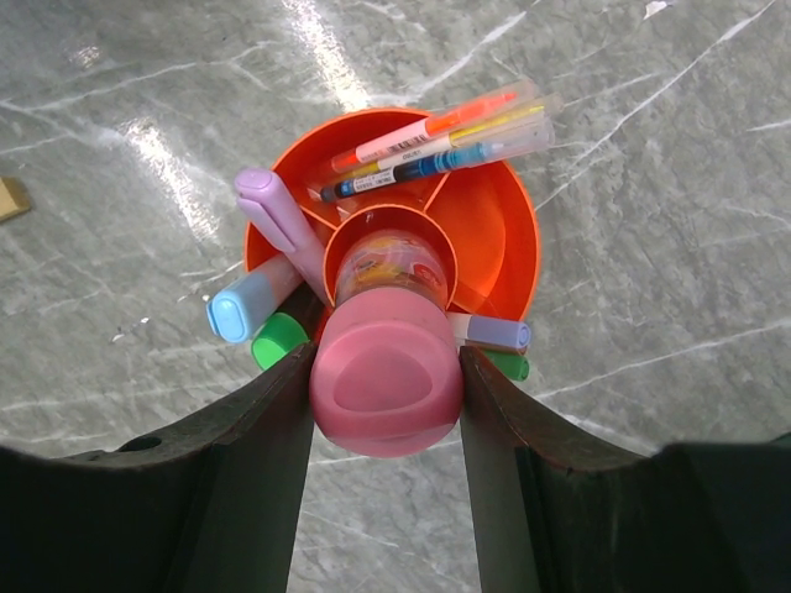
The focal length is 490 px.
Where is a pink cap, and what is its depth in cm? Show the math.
Location: (386, 377)
Endpoints: (386, 287), (386, 456)
Apparent size = 456 - 287 = 169 px
Real size ~ 4.7 cm
Distance = focal length * real size / apparent size = 490 * 4.7 / 169 = 13.6 cm
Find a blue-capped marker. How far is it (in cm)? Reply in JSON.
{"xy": [237, 311], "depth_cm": 20.1}
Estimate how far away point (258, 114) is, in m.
0.32
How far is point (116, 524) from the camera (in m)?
0.05
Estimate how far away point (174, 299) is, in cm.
33.9
